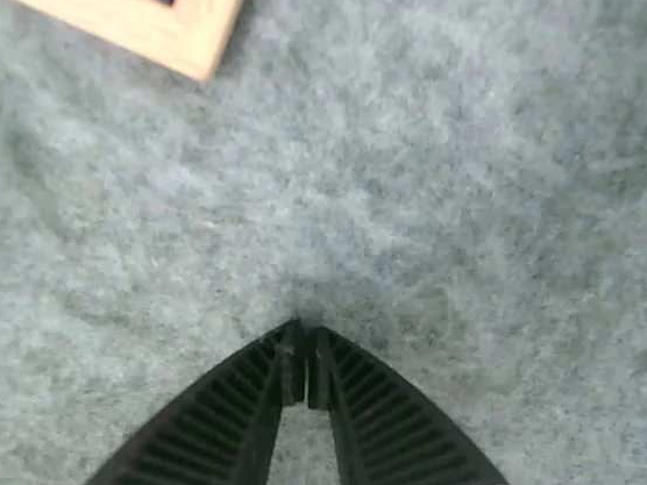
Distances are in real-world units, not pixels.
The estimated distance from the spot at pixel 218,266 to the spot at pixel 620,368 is 0.098 meters.
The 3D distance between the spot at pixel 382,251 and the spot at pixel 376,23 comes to 0.046 meters.
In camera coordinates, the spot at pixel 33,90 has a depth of 0.103 meters.
